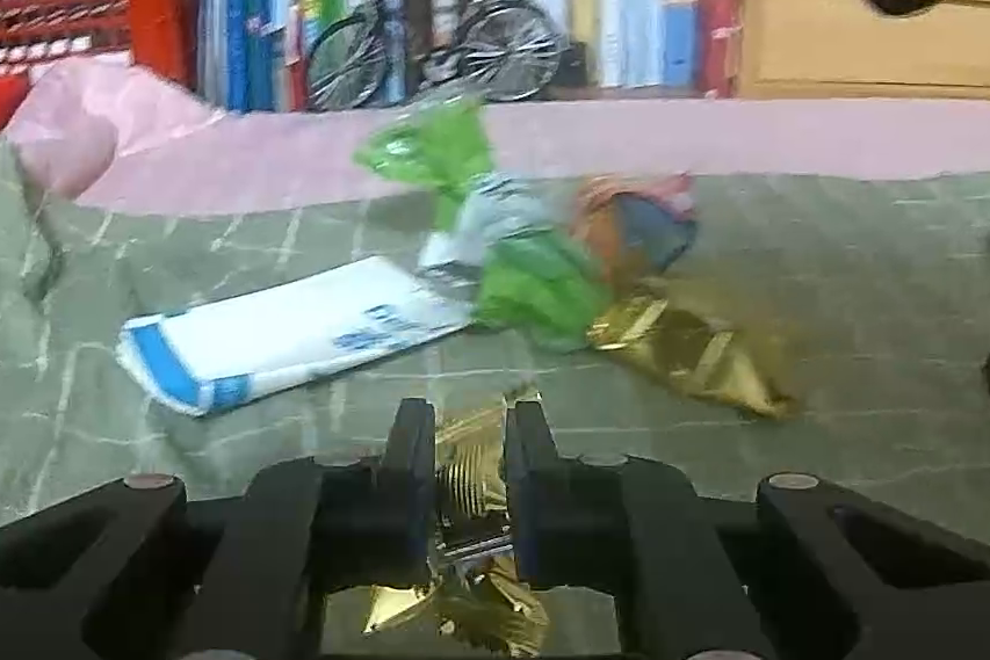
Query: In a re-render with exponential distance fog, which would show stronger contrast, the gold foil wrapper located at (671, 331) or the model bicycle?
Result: The gold foil wrapper
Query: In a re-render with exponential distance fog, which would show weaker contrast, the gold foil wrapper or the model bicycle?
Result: The model bicycle
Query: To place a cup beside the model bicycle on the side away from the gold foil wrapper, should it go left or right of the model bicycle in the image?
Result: Left
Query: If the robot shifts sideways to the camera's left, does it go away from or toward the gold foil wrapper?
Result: Away from
